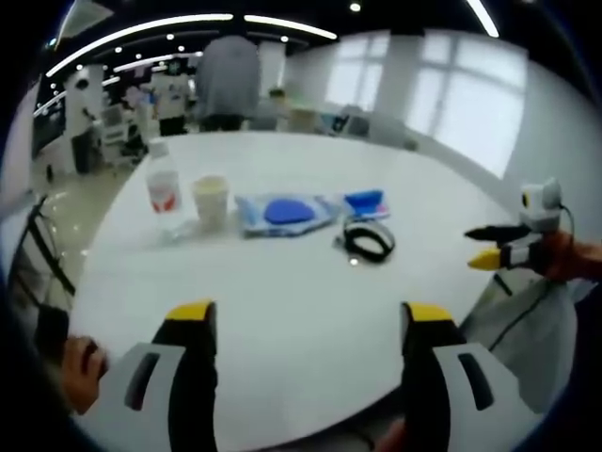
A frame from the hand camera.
How far are the blue lid at pixel (287, 213) and the paper cup at pixel (211, 201) from each other, in inches?
Roughly 6.3 inches.
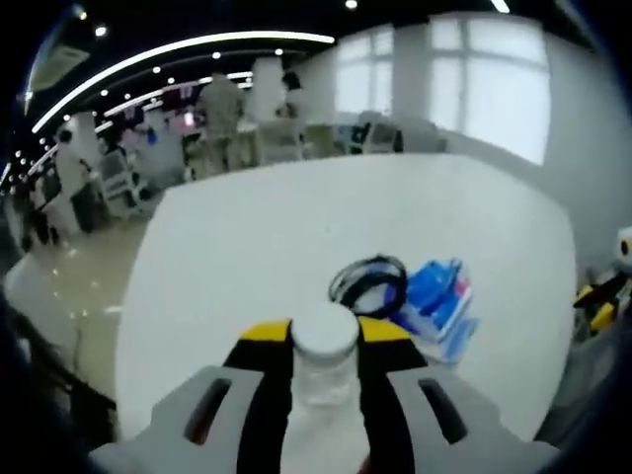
How far are the jar at pixel (324, 346) and the blue packets at pixel (437, 301) from each other, in inches?
Roughly 9.8 inches.
